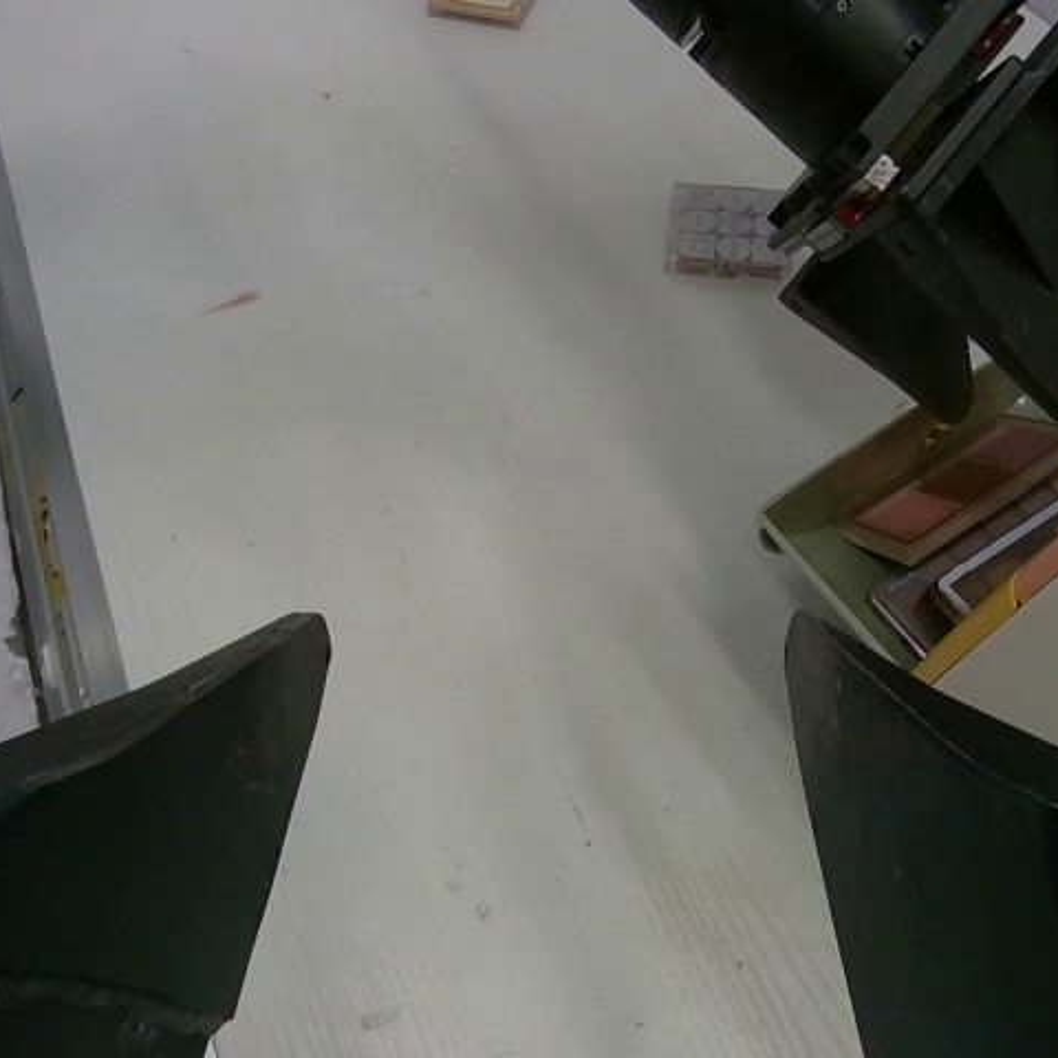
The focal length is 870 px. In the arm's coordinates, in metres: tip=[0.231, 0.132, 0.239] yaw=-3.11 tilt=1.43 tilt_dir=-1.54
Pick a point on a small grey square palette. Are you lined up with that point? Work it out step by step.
Small grey square palette: pixel (728, 234)
Where the gripper would land, going straight down: (563, 873)
Gap right in the picture ~ 0.086 m
Gap up in the picture ~ 0.347 m
Picture right, in the arm's axes = (cos(yaw), sin(yaw)) = (cos(-3.11), sin(-3.11)) = (-1.000, -0.032)
Picture up, in the arm's axes = (-sin(yaw), cos(yaw)) = (0.032, -1.000)
Move = gap right * picture right + gap up * picture up = 0.086 * (-1.000, -0.032) + 0.347 * (0.032, -1.000) = (-0.075, -0.350) m
New position = tip + move = (0.231, 0.132) + (-0.075, -0.350) = (0.156, -0.218) m
Length of the move = sqrt((-0.075)**2 + (-0.350)**2) = 0.358 m
Lined up (within 0.02 m)? 0.358 >= 0.02, so no
